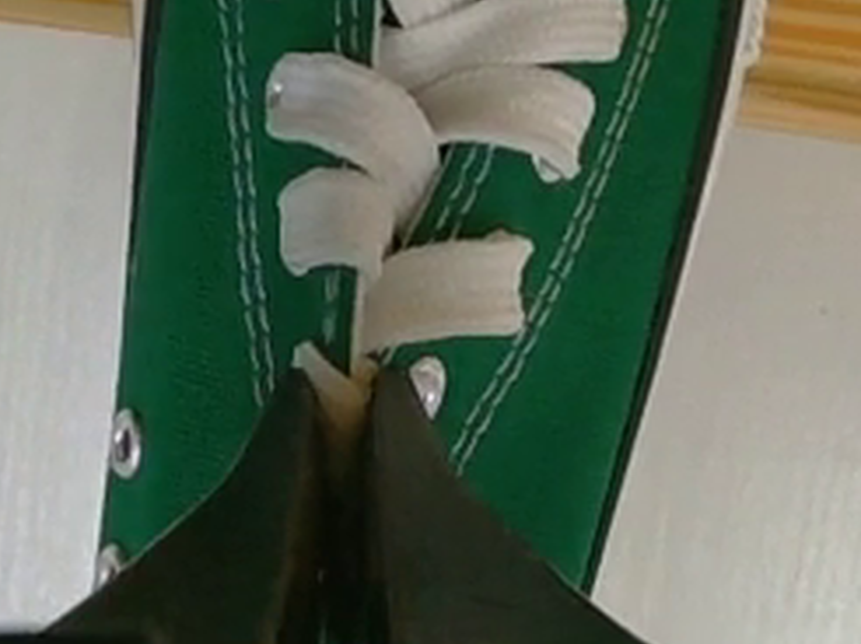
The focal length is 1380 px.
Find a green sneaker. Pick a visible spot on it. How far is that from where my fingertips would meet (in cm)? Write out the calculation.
Where the fingertips would meet: pixel (340, 397), depth ≈ 14.9 cm
Green sneaker: pixel (442, 89), depth ≈ 15.0 cm
Ahead = object depth − fingertip depth = 15.0 − 14.9 = 0.1 cm
Right of the fingertips ≈ 1.1 cm
Down from the fingertips ≈ -3.4 cm
Total distance = √(ahead² + right² + down²) = √(0.1² + 1.1² + (-3.4)²) = 3.6 cm
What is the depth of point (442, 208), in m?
0.150
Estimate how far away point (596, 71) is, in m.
0.153
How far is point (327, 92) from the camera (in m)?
0.146
